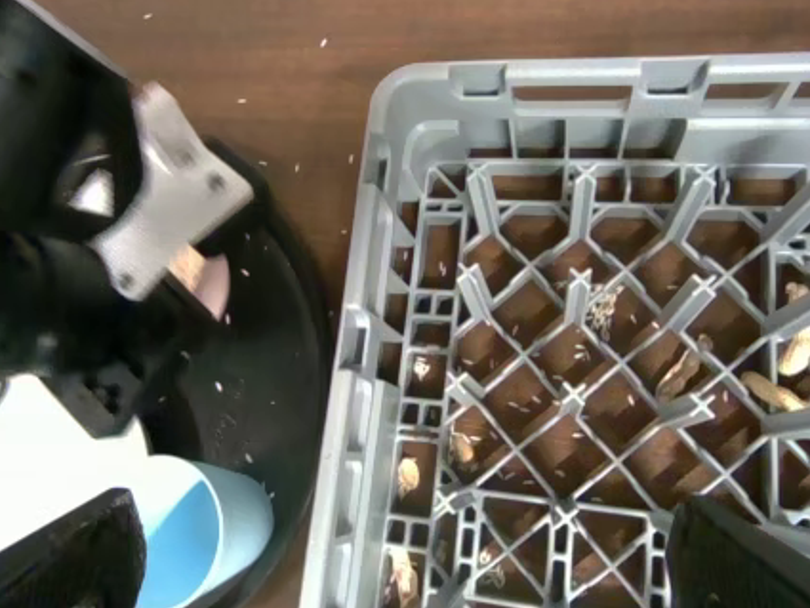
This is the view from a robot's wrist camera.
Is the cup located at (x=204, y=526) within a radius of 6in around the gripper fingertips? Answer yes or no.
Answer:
no
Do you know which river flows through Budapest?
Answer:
The Danube.
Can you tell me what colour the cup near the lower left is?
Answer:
The cup is light blue.
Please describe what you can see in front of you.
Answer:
A plastic crate with a lattice bottom sits on a brown wooden surface, with tan, shell-like pieces and small pale grains scattered in and around it. To its left are a dark, rounded object, a cup and part of something white. A blurry black mechanical part with a light metallic plate fills the upper left.
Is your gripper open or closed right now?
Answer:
My gripper is open, with its two fingers spread wide apart.
